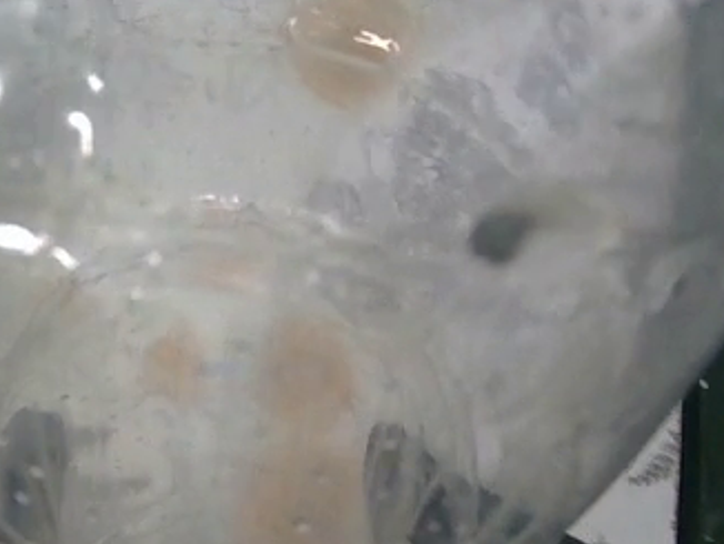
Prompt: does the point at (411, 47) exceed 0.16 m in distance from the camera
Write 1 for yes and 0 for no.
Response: 1

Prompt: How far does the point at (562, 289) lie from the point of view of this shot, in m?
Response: 0.273 m.

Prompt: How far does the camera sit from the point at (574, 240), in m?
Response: 0.276 m.

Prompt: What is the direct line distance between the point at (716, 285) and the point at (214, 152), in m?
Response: 0.161 m.

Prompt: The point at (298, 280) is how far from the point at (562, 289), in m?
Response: 0.080 m.

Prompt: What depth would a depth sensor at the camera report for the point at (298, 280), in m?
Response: 0.254 m.

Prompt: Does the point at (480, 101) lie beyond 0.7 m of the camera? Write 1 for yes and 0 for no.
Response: 0

